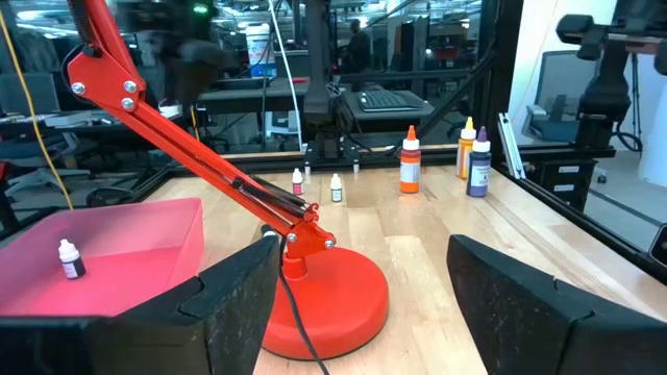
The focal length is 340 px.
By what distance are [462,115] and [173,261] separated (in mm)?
704

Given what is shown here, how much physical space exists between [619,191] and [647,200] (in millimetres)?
225

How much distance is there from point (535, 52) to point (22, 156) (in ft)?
12.987

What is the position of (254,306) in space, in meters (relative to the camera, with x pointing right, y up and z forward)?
(-0.020, -0.028, 0.082)

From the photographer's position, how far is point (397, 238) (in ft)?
1.555

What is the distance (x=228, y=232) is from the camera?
50.5cm

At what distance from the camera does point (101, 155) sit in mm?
3195

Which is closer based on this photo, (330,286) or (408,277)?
(330,286)

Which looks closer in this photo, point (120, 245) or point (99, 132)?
point (120, 245)

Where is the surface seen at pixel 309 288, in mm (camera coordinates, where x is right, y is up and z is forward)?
(-27, -95, 330)

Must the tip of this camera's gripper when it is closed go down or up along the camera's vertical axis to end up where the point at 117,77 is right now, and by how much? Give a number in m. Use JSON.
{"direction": "up", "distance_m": 0.104}

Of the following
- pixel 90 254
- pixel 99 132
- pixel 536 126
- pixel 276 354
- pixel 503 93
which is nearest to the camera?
pixel 276 354

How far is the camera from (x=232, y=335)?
0.070 meters

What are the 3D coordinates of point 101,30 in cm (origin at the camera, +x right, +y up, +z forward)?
(-17.3, 11.8, 24.6)

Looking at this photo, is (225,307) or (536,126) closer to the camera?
(225,307)

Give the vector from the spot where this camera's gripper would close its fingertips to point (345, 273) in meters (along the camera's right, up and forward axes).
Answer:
(-0.001, -0.067, 0.240)

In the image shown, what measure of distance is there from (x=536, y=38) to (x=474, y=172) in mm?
3071

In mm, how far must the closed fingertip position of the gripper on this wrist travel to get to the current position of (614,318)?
65

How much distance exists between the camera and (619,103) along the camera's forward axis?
68.9 cm

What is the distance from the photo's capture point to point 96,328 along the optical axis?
1.41 inches

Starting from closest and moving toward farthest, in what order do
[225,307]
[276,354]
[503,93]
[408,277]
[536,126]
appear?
1. [225,307]
2. [276,354]
3. [408,277]
4. [503,93]
5. [536,126]

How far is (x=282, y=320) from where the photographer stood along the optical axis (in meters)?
0.294

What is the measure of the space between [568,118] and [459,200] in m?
2.961

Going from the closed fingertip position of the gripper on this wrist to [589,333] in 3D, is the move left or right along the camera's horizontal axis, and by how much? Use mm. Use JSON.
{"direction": "right", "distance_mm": 31}

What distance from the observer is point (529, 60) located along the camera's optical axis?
9.856ft

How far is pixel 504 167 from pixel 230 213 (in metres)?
0.577

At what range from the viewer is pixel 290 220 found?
31.3cm
